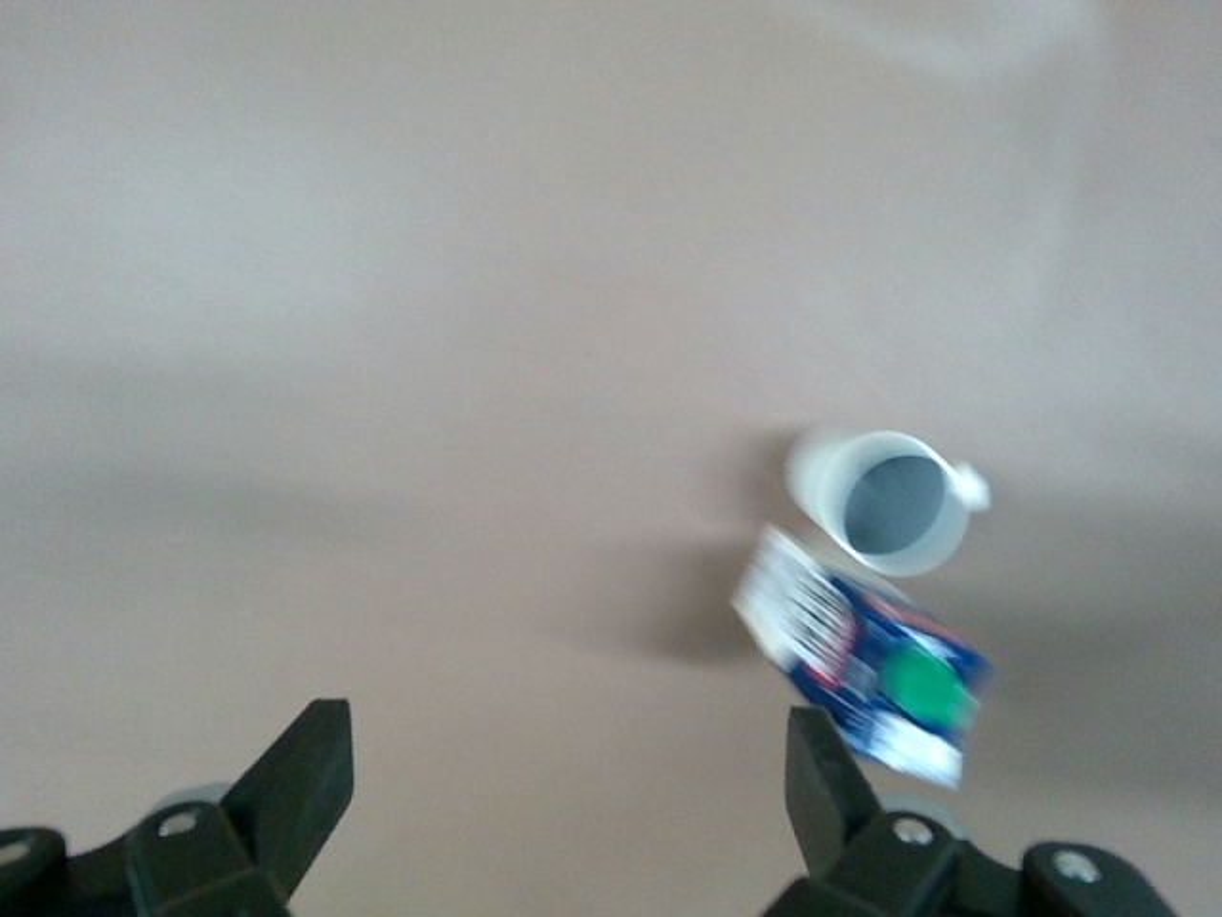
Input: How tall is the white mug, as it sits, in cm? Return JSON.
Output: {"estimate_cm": 9.7}
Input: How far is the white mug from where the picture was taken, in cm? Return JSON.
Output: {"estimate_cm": 53.4}
